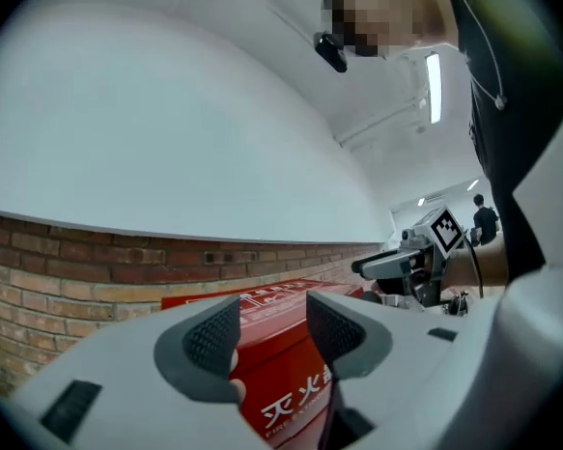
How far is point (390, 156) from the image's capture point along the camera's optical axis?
107.68 inches

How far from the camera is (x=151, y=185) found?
29.7 centimetres

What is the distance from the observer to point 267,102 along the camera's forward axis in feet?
2.603

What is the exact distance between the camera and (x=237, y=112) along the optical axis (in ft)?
1.902

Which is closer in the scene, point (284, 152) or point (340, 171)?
point (284, 152)

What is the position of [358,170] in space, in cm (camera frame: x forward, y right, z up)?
(232.4, 137.1, 95.7)

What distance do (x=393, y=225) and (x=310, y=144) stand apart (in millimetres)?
3020

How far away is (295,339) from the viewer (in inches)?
5.68

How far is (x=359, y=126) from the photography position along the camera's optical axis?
1562mm

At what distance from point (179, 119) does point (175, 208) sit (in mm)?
336

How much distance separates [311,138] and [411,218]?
4.879 meters

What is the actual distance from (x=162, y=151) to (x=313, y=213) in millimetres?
746

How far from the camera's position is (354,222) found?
136.6 centimetres

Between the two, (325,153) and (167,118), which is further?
(325,153)

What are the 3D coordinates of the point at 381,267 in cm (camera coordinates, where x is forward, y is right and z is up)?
(19.7, 15.5, -6.7)

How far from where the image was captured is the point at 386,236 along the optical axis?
9.229ft

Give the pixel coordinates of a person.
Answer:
[484, 217]

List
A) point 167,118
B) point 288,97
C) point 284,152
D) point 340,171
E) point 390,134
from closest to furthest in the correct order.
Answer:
point 167,118 → point 284,152 → point 288,97 → point 340,171 → point 390,134
